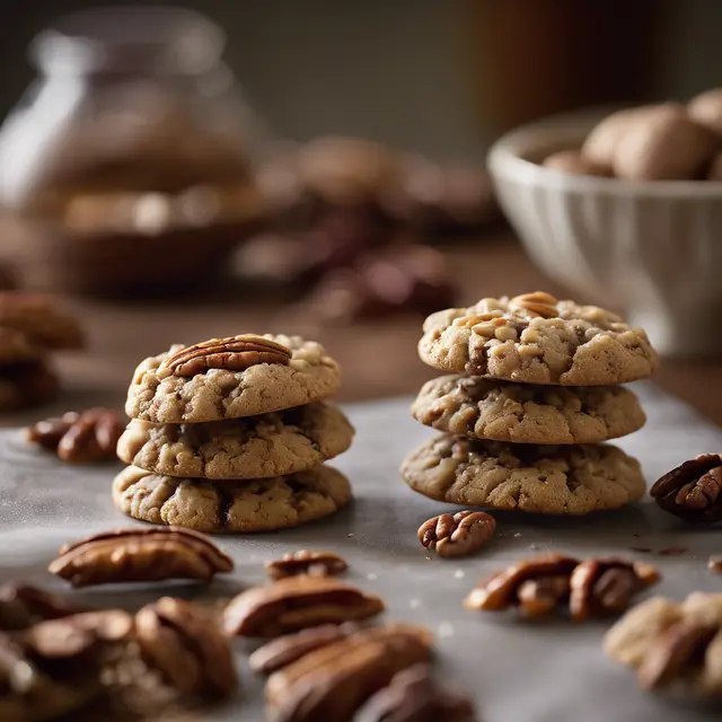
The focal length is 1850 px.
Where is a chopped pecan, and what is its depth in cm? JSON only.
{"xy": [140, 556], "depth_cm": 44.6}
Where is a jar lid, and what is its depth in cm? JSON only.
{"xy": [130, 43], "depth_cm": 74.5}
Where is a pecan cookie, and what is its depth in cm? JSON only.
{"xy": [524, 475], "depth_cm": 48.7}
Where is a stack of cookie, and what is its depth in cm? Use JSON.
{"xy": [530, 407], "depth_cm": 48.2}
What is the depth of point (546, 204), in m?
0.629
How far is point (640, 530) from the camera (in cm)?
48.4
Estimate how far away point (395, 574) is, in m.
0.457
